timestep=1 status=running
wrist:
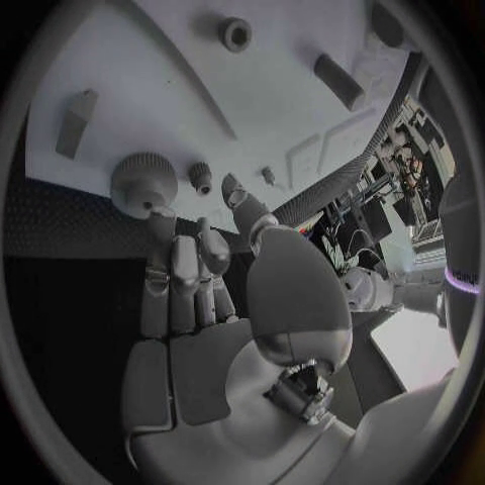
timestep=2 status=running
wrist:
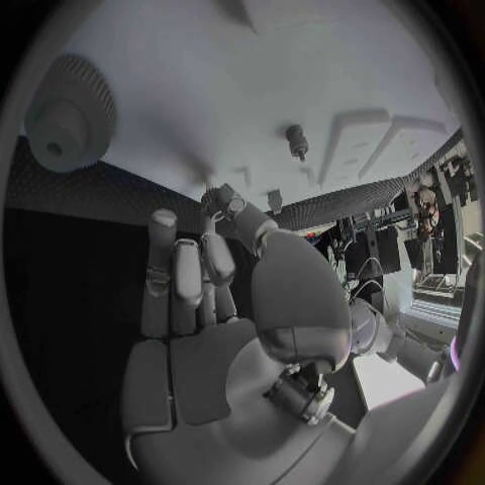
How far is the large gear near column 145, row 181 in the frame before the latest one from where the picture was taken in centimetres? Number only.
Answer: 8.5
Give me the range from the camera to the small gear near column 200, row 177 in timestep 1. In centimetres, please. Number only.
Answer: 11.5
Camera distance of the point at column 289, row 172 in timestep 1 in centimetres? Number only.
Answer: 19.7
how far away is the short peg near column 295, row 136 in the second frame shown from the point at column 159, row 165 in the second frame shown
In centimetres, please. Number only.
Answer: 10.6
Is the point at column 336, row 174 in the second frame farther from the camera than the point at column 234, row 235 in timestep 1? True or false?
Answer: False.
